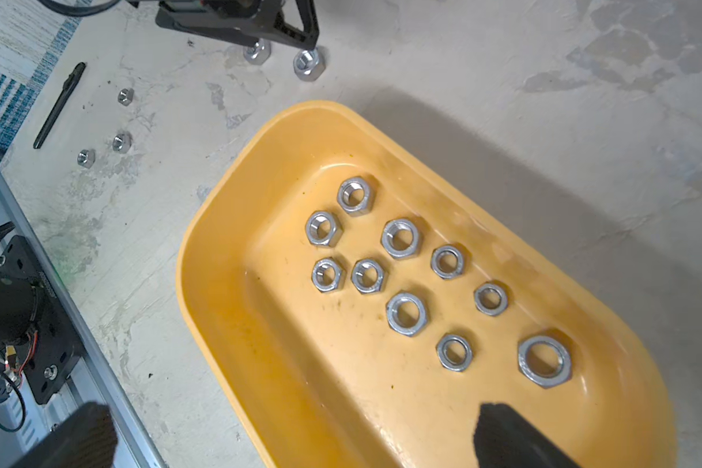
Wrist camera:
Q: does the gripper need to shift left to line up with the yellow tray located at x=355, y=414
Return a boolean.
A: false
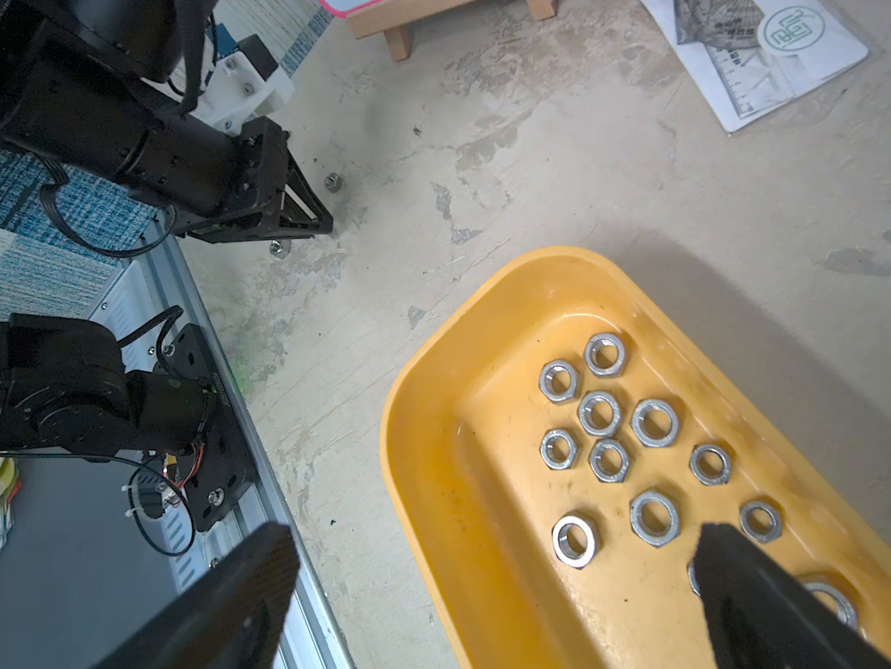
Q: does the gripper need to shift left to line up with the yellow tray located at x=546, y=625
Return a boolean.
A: false
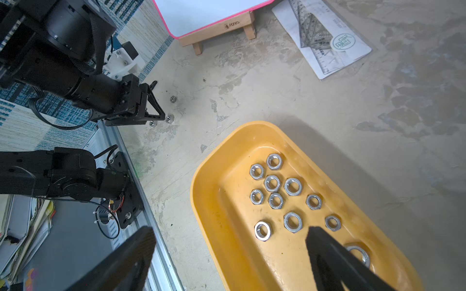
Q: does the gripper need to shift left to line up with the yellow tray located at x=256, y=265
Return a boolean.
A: false
